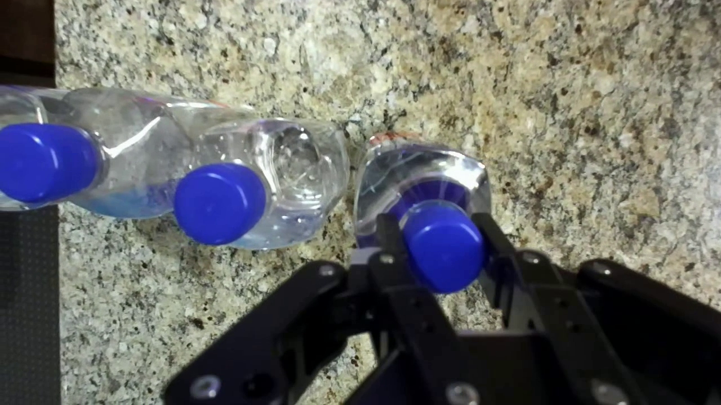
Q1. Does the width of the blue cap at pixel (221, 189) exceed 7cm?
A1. Nope

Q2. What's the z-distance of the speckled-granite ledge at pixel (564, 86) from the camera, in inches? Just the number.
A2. 12

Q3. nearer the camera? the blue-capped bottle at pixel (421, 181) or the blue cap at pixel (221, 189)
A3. blue cap

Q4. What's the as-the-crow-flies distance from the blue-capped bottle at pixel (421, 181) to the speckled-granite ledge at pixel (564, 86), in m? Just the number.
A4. 0.19

